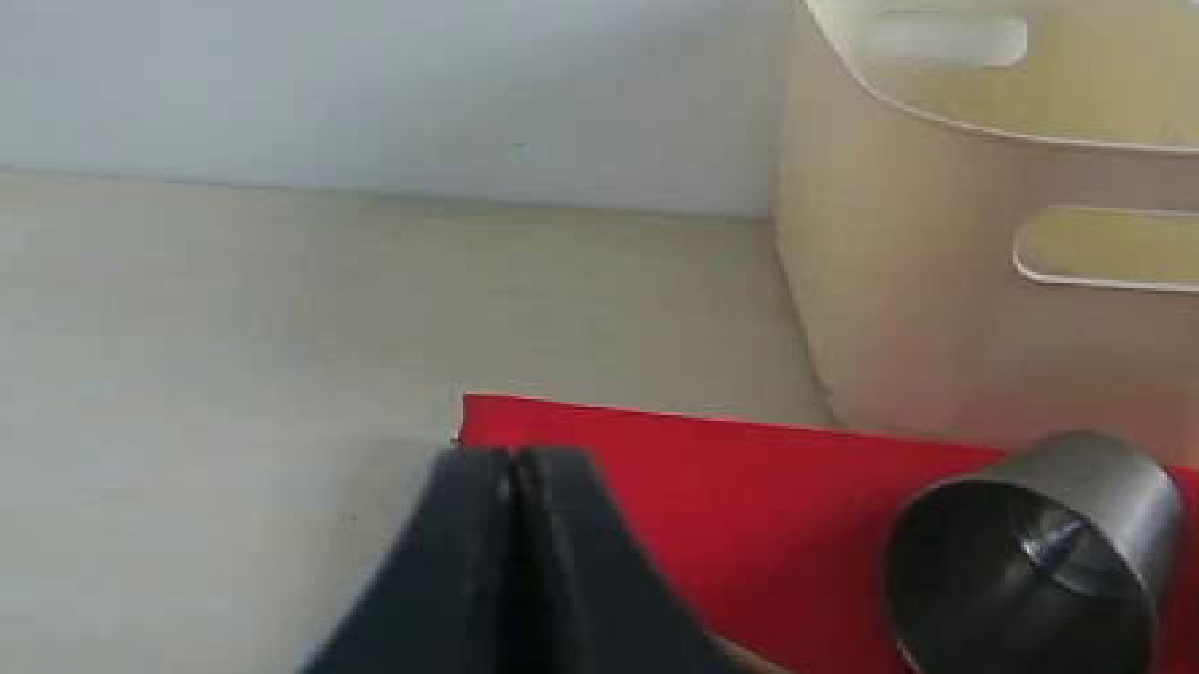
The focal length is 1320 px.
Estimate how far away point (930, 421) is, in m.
0.49
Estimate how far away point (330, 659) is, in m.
0.08
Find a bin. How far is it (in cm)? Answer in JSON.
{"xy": [1076, 208], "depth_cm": 42.9}
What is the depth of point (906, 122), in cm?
44.8
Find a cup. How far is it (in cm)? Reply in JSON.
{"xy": [1035, 580], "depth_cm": 41.1}
